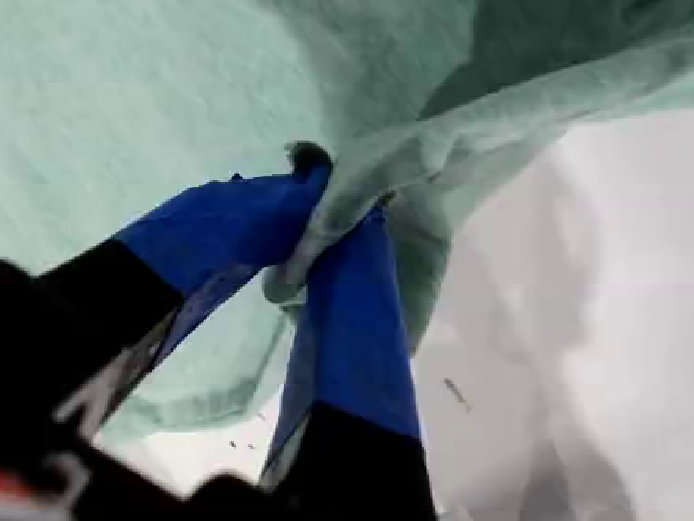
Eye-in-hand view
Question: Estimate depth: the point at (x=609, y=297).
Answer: 22.0 centimetres

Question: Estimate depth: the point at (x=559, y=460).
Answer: 26.5 centimetres

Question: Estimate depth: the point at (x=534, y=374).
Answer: 24.5 centimetres

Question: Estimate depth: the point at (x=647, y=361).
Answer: 22.9 centimetres

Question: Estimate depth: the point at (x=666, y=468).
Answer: 25.3 centimetres

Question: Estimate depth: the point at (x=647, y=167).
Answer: 19.4 centimetres

